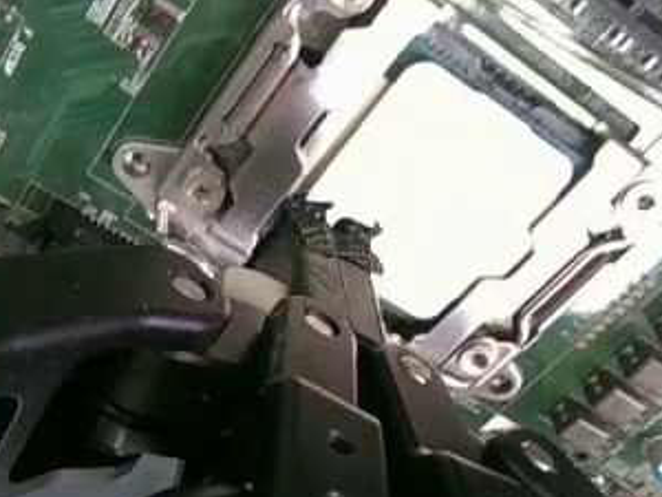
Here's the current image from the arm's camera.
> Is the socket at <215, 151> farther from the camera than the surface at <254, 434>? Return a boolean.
true
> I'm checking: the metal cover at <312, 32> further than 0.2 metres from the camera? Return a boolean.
false
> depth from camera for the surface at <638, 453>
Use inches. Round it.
8 inches
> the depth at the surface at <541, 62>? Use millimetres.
160 millimetres
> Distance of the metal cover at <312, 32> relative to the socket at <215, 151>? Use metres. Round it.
0.03 metres
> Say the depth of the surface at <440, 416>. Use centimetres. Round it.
12 centimetres
